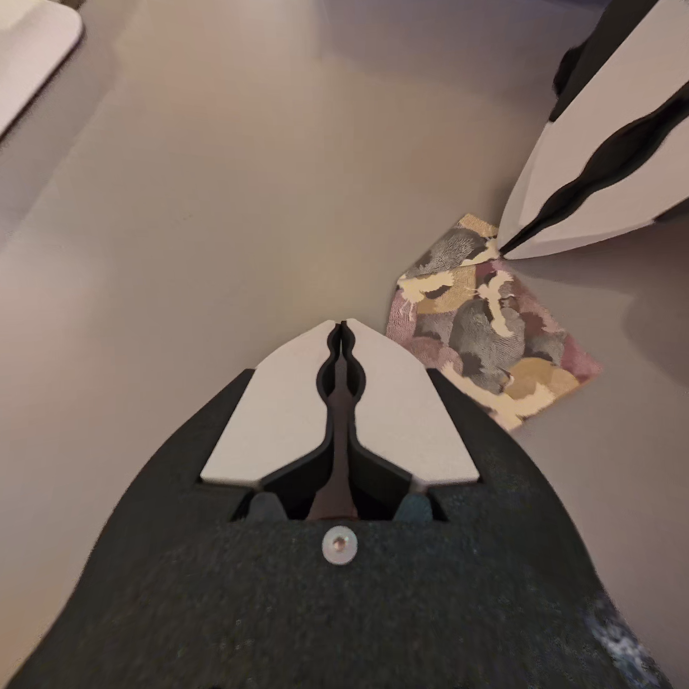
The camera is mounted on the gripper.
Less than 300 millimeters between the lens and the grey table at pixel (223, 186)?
Yes.
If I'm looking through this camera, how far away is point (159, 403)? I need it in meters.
Somewhere near 0.166 meters.
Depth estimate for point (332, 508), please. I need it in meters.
0.146 meters, roughly.
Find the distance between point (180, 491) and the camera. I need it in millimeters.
It's roughly 61 millimeters from the lens.
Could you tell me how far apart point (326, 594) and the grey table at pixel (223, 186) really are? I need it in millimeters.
About 220 millimeters, straight-line.
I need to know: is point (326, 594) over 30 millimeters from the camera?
Yes.
